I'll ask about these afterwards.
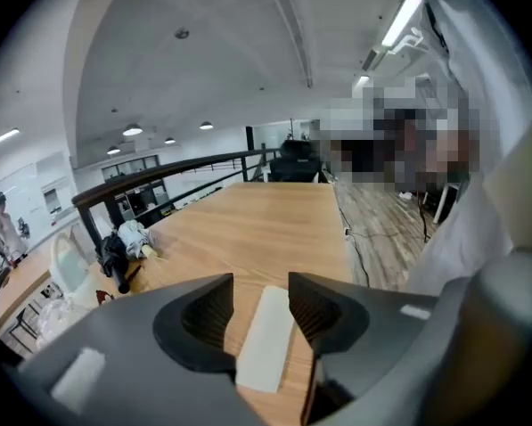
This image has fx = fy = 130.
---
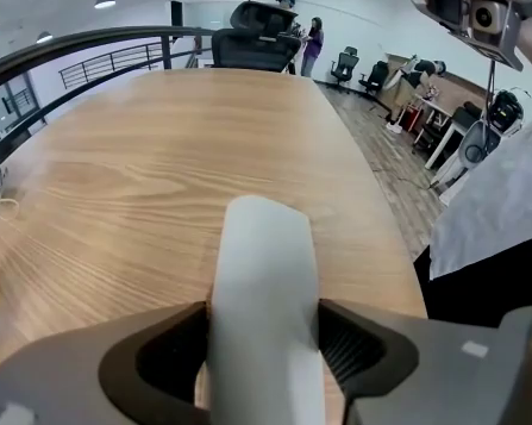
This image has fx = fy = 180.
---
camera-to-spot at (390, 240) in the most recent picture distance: 15.5 centimeters
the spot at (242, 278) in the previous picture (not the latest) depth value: 29.2 centimeters
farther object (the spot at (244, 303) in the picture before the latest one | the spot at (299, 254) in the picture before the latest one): the spot at (299, 254) in the picture before the latest one
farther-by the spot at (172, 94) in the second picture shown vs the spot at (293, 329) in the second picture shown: 30.0 centimeters
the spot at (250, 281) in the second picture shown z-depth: 8.7 centimeters
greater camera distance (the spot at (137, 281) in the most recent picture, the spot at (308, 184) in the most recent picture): the spot at (308, 184) in the most recent picture
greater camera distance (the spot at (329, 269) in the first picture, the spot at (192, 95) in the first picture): the spot at (192, 95) in the first picture
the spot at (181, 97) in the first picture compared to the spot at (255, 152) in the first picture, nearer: the spot at (255, 152) in the first picture
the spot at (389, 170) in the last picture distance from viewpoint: 170.0 centimeters
